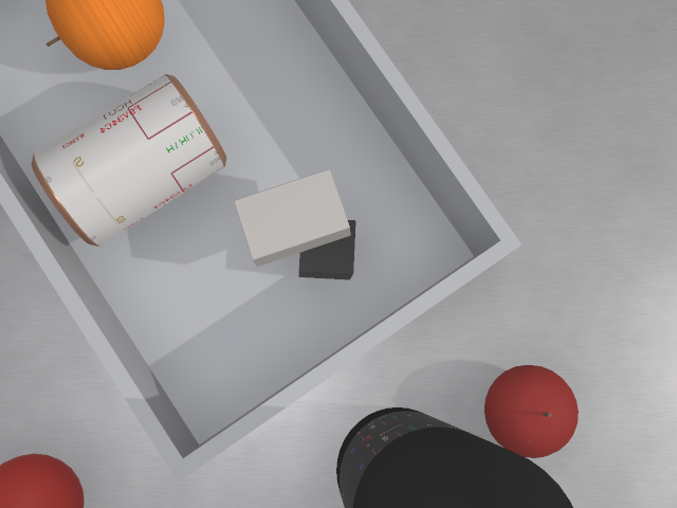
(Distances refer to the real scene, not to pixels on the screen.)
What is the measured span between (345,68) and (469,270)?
0.620 feet

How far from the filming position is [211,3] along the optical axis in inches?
21.89

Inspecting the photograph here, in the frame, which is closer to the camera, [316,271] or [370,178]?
[316,271]

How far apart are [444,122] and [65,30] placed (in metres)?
0.28

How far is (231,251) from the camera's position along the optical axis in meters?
0.53

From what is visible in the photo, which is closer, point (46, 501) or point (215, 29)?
point (46, 501)

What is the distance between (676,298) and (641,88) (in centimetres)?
16.6

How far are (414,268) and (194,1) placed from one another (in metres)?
0.26

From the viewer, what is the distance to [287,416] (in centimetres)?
51.7

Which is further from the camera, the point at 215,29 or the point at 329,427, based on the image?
the point at 215,29

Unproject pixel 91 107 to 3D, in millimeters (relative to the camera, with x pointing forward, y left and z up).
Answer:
(539, 184, 109)

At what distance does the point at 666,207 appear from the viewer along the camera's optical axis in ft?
1.82

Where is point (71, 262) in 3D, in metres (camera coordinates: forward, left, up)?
(0.488, 0.179, -0.006)

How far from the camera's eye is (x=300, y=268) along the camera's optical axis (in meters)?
0.49

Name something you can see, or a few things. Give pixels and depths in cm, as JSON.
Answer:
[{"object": "can", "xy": [129, 161], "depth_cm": 46.2}, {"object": "block", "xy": [292, 218], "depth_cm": 47.2}]

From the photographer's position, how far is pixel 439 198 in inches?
20.87

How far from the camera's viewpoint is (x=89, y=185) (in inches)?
18.03

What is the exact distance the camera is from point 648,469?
52.6 cm
